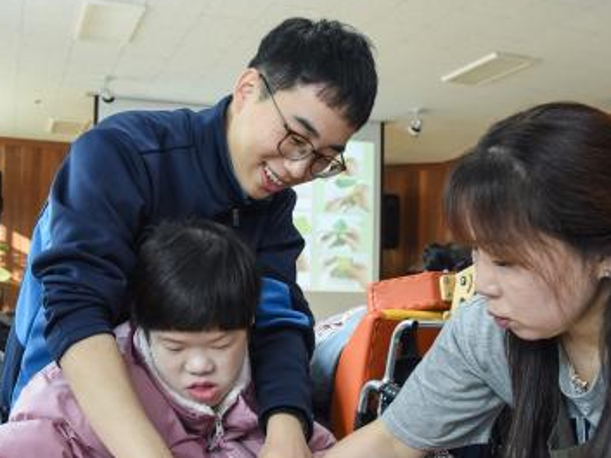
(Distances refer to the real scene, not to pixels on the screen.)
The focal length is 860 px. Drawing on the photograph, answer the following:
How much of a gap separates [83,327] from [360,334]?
1235 millimetres

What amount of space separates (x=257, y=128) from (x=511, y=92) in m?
5.93

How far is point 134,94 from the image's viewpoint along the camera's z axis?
7.22 metres

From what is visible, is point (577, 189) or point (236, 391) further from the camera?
point (236, 391)

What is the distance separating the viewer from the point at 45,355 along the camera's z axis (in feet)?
4.12

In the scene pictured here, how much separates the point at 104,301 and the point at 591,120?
0.65 meters

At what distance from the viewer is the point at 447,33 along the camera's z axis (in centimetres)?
546

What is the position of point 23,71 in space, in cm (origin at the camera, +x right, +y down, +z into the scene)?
(-212, -118, 654)

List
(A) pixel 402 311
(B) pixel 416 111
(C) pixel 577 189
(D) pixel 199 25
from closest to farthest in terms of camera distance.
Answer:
(C) pixel 577 189 < (A) pixel 402 311 < (D) pixel 199 25 < (B) pixel 416 111

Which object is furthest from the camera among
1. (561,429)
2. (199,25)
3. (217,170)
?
(199,25)

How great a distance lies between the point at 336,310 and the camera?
803 cm

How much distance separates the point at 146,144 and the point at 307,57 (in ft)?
0.91

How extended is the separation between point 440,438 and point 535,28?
449cm

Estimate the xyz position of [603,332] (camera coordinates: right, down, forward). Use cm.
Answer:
(36, 12, 102)

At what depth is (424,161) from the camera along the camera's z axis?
1057 cm

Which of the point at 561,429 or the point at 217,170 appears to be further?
the point at 217,170

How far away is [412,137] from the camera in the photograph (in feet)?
29.4

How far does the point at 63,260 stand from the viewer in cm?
117

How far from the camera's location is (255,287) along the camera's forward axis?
126 cm

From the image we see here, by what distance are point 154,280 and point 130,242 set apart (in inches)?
3.2

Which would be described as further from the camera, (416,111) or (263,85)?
(416,111)

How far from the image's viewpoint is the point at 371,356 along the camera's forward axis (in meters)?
2.21

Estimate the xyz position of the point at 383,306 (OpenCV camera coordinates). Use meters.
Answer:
(0.25, 0.25, 2.72)
